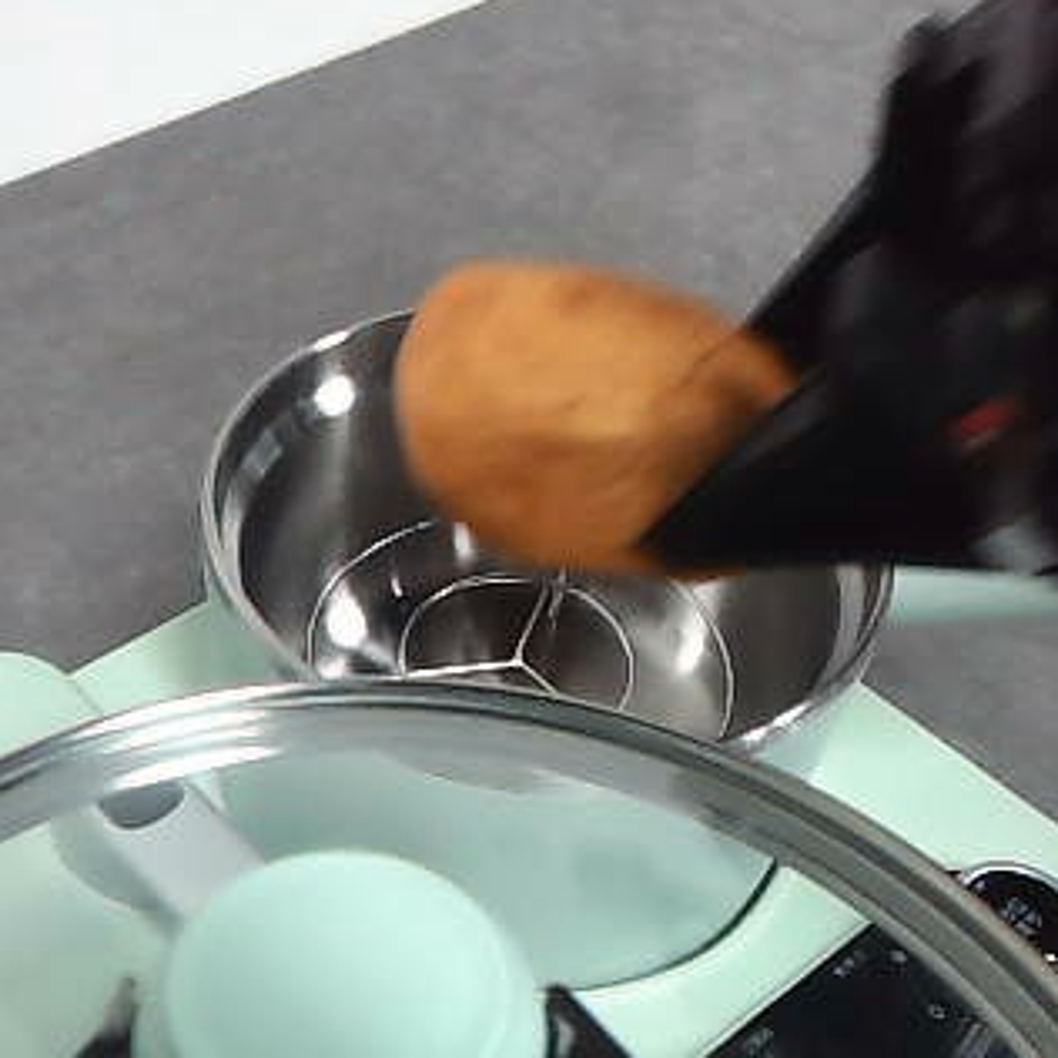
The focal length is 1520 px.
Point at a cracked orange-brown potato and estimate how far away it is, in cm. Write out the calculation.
Position in the image: (567, 396)
Edges: (477, 532), (650, 281)
Size in pixels = √((650 − 477)² + (532 − 281)²) = 305 px
True size ≈ 6.5 cm
Distance from the camera = focal length × true size ÷ size in pixels = 1520 × 6.5 ÷ 305 = 32.4 cm
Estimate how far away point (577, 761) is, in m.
0.180
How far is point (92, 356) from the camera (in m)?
0.609
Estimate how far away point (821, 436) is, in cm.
28.6
